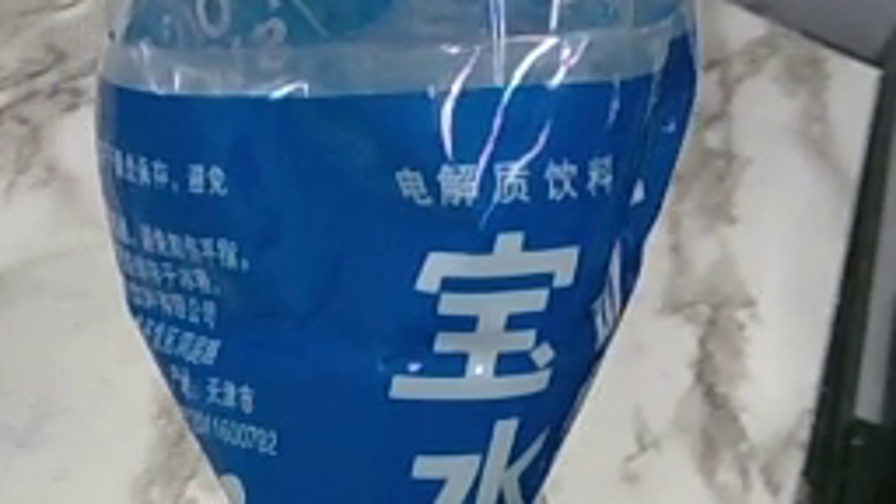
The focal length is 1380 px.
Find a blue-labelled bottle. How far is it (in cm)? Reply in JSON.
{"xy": [400, 61], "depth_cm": 10.0}
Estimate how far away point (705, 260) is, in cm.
56.8
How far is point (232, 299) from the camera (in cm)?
10.9
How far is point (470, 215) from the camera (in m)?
0.102
